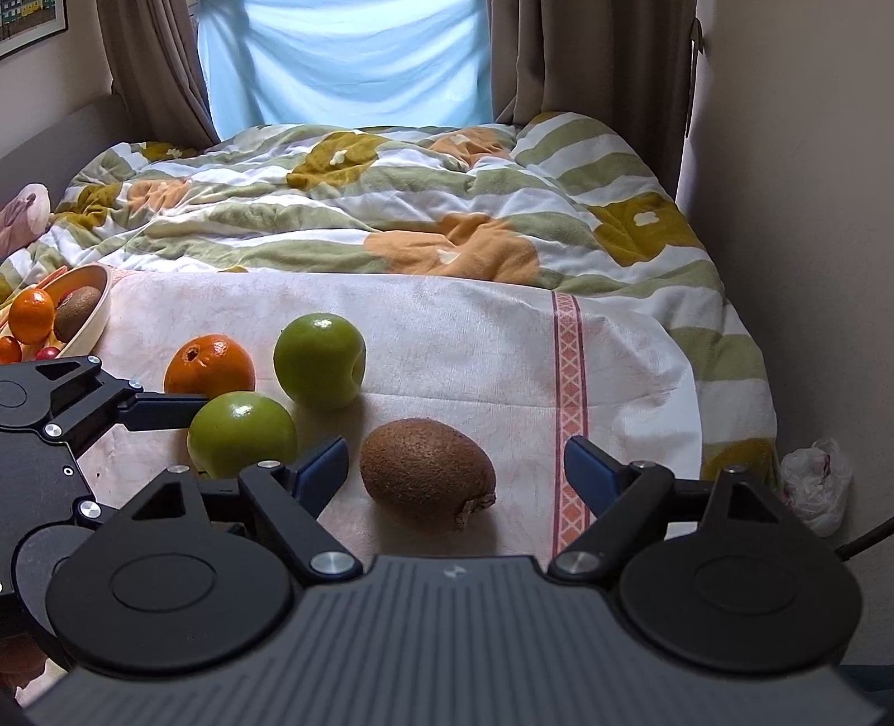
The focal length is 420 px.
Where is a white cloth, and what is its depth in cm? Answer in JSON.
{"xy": [447, 335], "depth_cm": 27.3}
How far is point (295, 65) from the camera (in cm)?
122.6
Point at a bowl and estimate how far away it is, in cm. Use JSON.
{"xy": [94, 313], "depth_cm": 25.7}
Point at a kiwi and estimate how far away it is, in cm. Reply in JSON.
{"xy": [424, 469], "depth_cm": 16.2}
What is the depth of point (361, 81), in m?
1.26
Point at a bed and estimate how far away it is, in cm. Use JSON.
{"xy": [390, 185], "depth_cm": 77.2}
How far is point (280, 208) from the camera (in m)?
0.79
